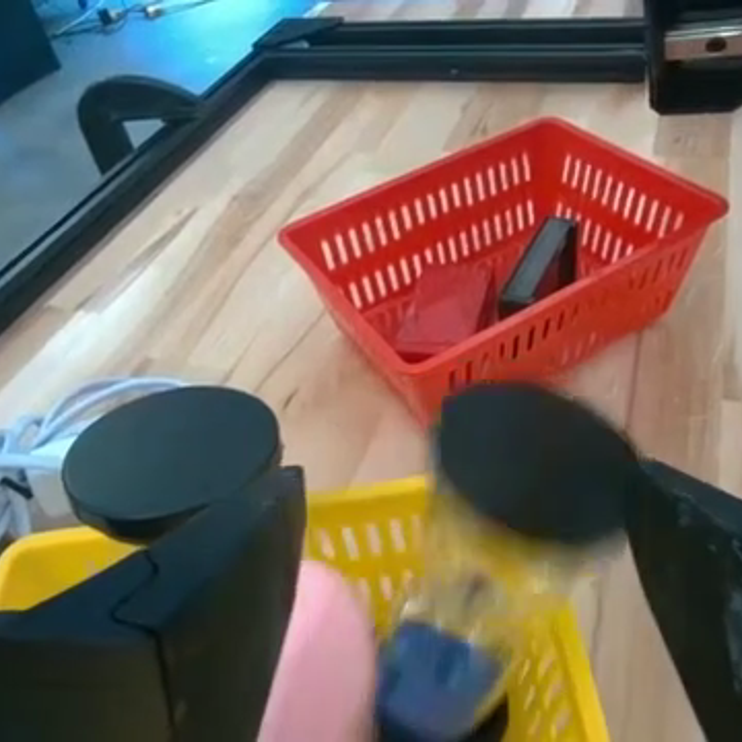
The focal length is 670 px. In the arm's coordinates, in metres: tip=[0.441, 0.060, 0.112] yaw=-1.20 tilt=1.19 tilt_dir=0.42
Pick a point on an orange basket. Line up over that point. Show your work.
Orange basket: pixel (460, 213)
Where the gripper would land: (500, 723)
Error right in the image ≈ 0.004 m
Error up in the image ≈ 0.225 m
Image right, in the arm's axes = (cos(yaw), sin(yaw)) = (cos(-1.20), sin(-1.20)) = (0.362, -0.932)
Image up, in the arm's axes = (-sin(yaw), cos(yaw)) = (0.932, 0.362)
Move = error right × image right + error up × image up = 0.004 × (0.362, -0.932) + 0.225 × (0.932, 0.362) = (0.211, 0.078) m
Goal = tip + move = (0.441, 0.060) + (0.211, 0.078) = (0.652, 0.138) m
Distance to move = √(0.211² + 0.078²) = 0.225 m
Lined up before moving (within 0.02 m)? 0.225 ≥ 0.02, so no
